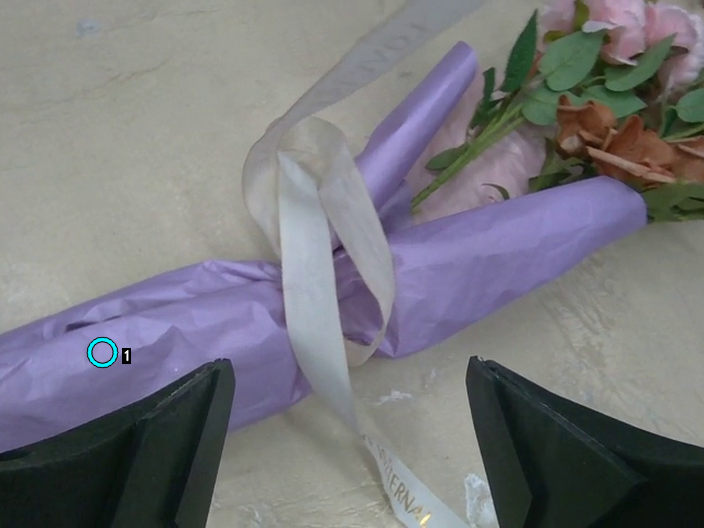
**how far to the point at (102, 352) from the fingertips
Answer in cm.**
10.0cm

